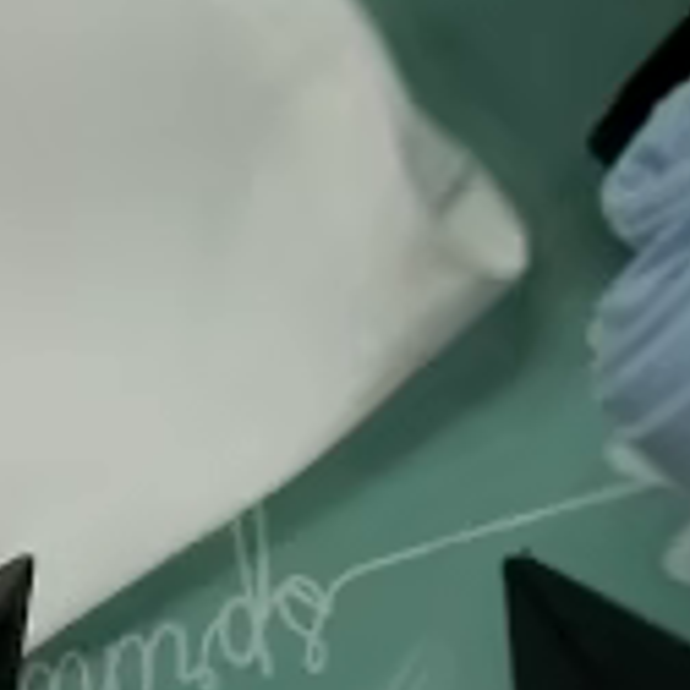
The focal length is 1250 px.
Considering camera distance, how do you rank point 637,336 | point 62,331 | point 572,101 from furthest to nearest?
point 62,331 → point 572,101 → point 637,336

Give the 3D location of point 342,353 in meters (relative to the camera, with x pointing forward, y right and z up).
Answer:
(0.232, -0.001, -0.002)

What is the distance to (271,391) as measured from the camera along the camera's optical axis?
242mm

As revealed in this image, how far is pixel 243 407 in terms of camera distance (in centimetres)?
24.5

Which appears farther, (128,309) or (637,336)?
(128,309)

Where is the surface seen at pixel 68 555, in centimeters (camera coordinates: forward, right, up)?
(27.9, -6.2, -4.7)

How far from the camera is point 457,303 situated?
8.67 inches

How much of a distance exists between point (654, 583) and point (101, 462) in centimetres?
11.5

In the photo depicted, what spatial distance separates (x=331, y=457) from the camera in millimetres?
241

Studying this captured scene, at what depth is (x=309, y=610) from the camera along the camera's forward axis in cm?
25.5

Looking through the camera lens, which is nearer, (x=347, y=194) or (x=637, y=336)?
(x=637, y=336)

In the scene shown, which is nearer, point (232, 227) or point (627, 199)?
point (627, 199)

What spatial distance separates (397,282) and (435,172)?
0.02 metres

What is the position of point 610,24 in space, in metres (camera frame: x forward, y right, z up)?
(0.196, 0.040, 0.049)

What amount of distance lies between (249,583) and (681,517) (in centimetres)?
9.0

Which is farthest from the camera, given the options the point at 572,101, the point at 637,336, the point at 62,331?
the point at 62,331

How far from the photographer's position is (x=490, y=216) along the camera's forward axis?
21.3cm

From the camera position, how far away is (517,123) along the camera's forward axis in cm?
20.6

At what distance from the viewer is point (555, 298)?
0.698 ft

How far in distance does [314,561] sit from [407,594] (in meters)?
0.02

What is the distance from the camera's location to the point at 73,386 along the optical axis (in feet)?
0.86

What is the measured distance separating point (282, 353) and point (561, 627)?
0.09 meters

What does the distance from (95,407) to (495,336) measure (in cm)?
9.0
